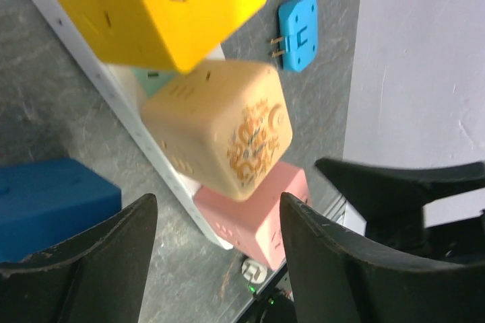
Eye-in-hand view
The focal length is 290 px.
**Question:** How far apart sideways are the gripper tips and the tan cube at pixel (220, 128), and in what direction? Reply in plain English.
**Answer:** My estimate is 0.2 cm right.

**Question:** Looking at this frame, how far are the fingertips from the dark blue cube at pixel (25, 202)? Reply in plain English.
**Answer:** I estimate 8.3 cm.

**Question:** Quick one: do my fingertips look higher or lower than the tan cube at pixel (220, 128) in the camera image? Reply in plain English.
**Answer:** In the camera image, the fingertips appear lower than the tan cube at pixel (220, 128).

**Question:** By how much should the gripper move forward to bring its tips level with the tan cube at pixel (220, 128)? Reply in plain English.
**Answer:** Roughly 1.2 cm ahead of the tips.

